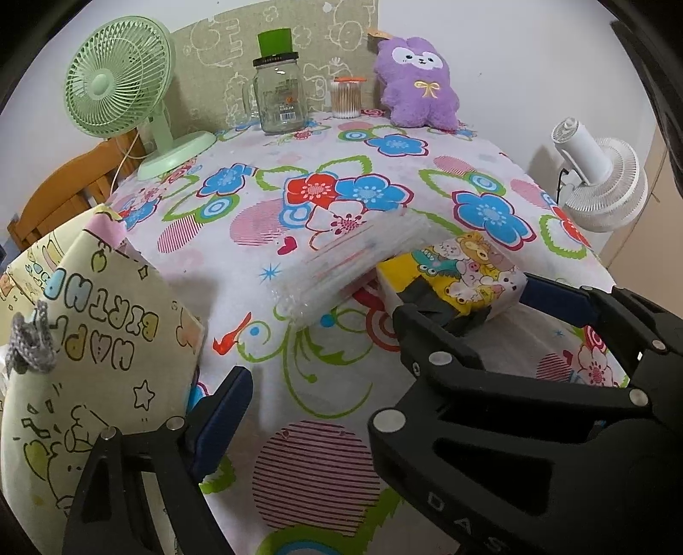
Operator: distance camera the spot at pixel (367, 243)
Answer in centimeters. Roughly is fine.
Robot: 15 cm.
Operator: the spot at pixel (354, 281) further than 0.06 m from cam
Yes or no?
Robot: Yes.
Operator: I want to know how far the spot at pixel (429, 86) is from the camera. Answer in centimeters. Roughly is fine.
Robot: 30 cm.
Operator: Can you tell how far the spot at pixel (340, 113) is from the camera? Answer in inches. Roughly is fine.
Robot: 16 in.
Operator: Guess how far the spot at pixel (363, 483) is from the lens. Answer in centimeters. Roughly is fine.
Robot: 9 cm.
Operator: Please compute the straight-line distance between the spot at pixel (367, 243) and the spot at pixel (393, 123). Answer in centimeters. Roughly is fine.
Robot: 33 cm.
